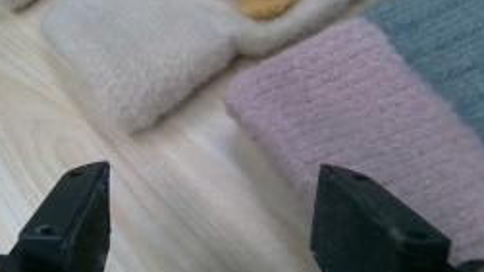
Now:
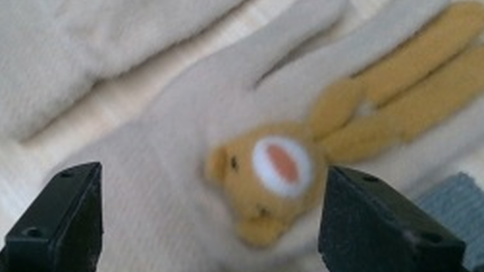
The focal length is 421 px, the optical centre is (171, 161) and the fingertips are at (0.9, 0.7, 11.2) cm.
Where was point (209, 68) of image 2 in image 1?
out of view
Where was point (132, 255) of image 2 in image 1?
[135, 48]
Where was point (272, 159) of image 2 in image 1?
out of view
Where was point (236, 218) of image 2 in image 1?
[241, 2]
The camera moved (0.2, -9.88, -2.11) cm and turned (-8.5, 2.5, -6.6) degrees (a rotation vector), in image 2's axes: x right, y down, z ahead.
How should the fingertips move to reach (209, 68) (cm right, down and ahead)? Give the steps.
Same point in image 1: out of view, so can't triangulate
Depth by eye ≈ 19.0 cm
Right of the camera = (x − centre x) × depth ÷ focal length = (209 − 171) × 19.0 ÷ 421 = 1.7 cm
Down from the camera = (y − centre y) × depth ÷ focal length = (68 − 161) × 19.0 ÷ 421 = -4.2 cm
From the fingertips = (right, down, depth) − fingertips = (1.7, -4.2, 19.0) − (0.9, 0.7, 11.2) = (0.8, -4.9, 7.8) cm
Between the fingers? no
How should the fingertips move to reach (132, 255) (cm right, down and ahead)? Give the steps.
Same point in image 1: (135, 48)
Lens distortion: small
Without the rotation = (135, 48) rotated by (8.5, -2.5, 6.6) degrees = (132, -28)
Shift in y = -28 − 255 = -283 px
Pixels from centre = -28 − 161 = -189 px
Depth = (focal length × move down − pixels from centre × move ahead) ÷ shift = (421 × (-9.88) − (-189) × (-2.11)) ÷ (-283) = (-4159.48 − 398.79) ÷ (-283) = -4558.27 ÷ (-283) = 16.1 cm
Right of the camera = (x − centre x) × depth ÷ focal length = (132 − 171) × 16.1 ÷ 421 = -1.5 cm
Down from the camera = (y − centre y) × depth ÷ focal length = (255 − 161) × 16.1 ÷ 421 = 3.6 cm
From the fingertips = (right, down, depth) − fingertips = (-1.5, 3.6, 16.1) − (0.9, 0.7, 11.2) = (-2.4, 2.9, 4.9) cm
Between the fingers? no
